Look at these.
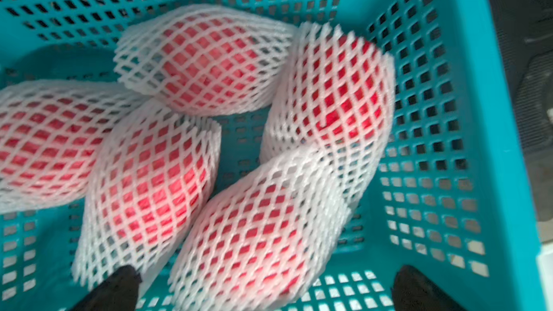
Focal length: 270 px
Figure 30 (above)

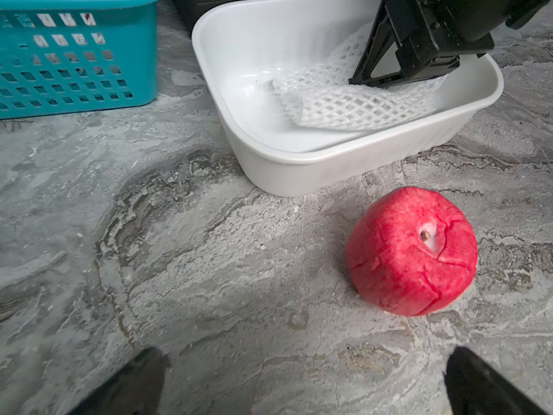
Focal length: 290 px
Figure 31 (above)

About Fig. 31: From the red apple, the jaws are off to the left as seen in the photo.
